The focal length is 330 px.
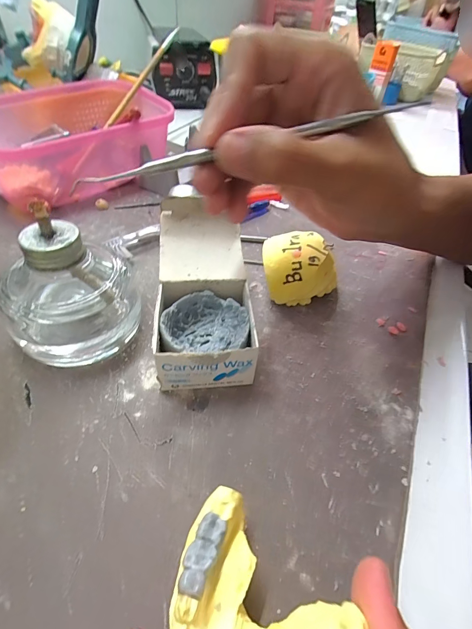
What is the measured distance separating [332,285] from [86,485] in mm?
196

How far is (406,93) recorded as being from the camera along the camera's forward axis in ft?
2.247

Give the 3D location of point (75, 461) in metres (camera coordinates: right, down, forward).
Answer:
(-0.077, 0.071, 0.156)

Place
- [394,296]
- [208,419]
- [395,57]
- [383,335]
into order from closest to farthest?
[208,419], [383,335], [394,296], [395,57]

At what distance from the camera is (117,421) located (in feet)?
0.560

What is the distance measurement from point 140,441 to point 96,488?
0.027 meters

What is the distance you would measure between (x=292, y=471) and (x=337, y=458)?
0.025 metres

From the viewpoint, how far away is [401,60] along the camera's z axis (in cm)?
64.0

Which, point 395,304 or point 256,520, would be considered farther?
point 395,304

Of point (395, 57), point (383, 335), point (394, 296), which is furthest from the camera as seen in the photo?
point (395, 57)

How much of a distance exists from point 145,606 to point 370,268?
263 mm

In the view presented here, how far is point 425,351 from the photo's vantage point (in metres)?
0.223

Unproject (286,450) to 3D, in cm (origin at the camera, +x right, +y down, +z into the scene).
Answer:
(2.6, 7.0, 16.8)

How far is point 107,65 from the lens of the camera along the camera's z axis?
1.308 feet

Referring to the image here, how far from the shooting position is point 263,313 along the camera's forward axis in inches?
9.17

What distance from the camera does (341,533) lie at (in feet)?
0.472

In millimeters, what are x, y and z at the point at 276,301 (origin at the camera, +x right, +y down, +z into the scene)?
(29, -9, 235)

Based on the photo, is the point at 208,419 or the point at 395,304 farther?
the point at 395,304

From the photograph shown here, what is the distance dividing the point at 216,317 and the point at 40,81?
0.446m

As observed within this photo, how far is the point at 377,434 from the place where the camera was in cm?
17.7

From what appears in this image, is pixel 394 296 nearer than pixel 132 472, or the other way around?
pixel 132 472

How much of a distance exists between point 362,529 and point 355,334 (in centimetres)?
11.8

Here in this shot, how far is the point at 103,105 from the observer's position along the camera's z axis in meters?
0.378
